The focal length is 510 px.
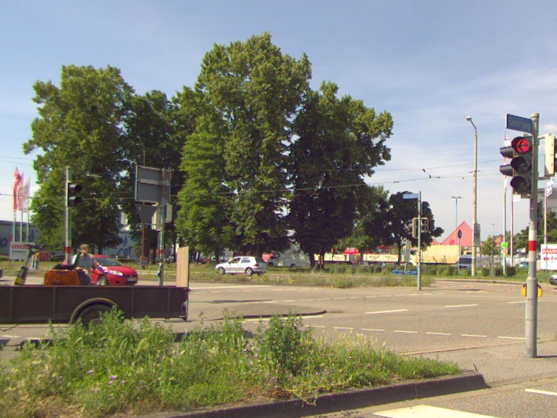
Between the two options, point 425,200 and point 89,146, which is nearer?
point 425,200

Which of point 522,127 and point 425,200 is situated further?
point 425,200

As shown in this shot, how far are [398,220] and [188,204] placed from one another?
71.8 feet

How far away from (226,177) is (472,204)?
2294cm

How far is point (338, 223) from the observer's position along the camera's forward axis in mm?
52748

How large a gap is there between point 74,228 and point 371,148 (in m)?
36.4

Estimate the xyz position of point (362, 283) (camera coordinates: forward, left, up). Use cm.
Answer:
(2401, -405, -341)

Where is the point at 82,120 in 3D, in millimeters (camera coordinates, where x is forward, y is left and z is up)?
(57316, 20709, 8923)

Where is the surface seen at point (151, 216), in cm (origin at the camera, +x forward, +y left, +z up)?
(1772, 425, -24)

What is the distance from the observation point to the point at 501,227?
42.1 metres

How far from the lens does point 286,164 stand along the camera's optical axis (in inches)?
1943

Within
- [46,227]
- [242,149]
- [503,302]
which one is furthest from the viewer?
[46,227]

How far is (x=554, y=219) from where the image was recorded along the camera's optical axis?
63.8m

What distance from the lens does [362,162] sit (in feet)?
169

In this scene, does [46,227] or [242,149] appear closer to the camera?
[242,149]

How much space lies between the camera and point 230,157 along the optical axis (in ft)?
154

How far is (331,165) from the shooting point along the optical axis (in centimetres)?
4903

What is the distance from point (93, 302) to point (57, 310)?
0.53 metres

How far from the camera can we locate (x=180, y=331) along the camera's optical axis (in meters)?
9.91

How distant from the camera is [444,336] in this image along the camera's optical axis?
878 centimetres

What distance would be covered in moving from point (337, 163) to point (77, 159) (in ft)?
104

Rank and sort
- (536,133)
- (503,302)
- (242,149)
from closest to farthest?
1. (536,133)
2. (503,302)
3. (242,149)

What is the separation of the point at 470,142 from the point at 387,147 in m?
17.0
